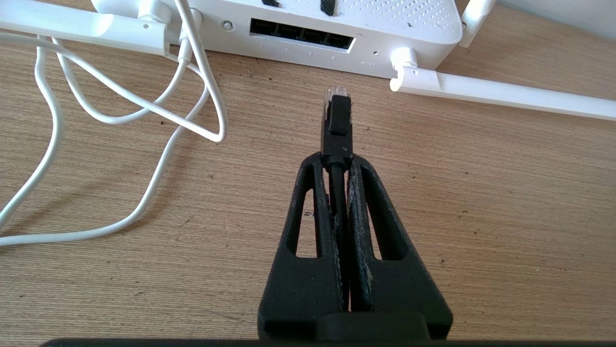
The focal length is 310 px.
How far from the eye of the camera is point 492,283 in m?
0.155

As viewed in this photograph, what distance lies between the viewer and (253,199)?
0.142 m

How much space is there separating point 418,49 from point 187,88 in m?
0.125

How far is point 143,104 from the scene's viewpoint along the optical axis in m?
0.125

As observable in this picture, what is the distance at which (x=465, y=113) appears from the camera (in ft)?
0.651

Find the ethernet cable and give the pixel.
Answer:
(335, 118)

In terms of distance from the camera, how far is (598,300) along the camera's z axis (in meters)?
0.167

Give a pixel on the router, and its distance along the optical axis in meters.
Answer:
[385, 29], 0.160 meters

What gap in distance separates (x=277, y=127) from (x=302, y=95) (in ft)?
0.086

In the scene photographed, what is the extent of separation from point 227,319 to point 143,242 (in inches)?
1.77

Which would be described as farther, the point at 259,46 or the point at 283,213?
the point at 259,46

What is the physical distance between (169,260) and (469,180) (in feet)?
0.524

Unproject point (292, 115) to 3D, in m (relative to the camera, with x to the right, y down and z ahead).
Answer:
(-0.008, -0.033, 0.165)

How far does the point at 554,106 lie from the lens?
0.189 m

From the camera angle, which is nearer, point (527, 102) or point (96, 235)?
point (96, 235)

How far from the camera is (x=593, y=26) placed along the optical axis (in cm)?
30.6

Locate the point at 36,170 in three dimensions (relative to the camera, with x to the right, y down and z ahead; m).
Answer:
(-0.106, -0.003, 0.121)

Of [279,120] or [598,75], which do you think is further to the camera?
[598,75]

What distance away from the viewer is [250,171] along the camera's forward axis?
0.481 feet
